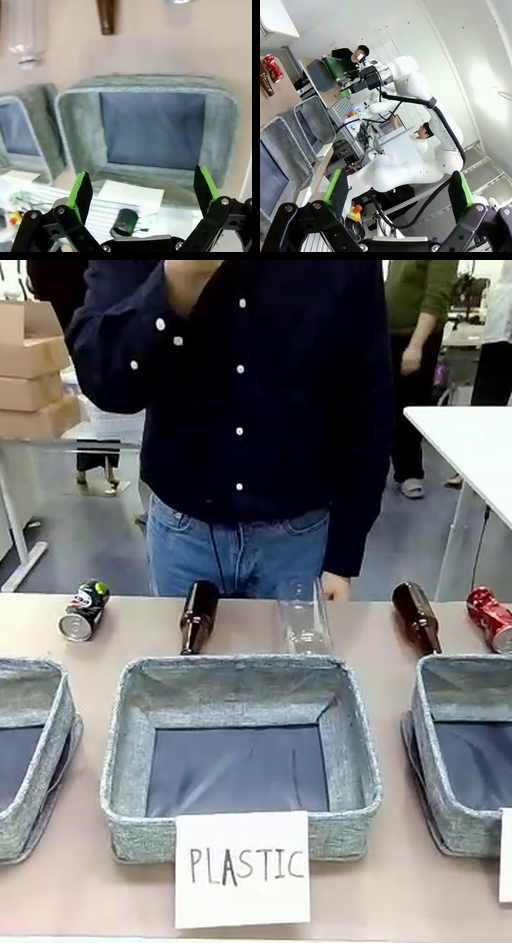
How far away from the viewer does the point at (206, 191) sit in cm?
11.1 centimeters

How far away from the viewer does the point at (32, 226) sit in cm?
8.2 centimeters

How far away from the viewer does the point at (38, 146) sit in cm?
36.0 centimeters

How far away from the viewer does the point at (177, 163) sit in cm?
38.4 centimeters

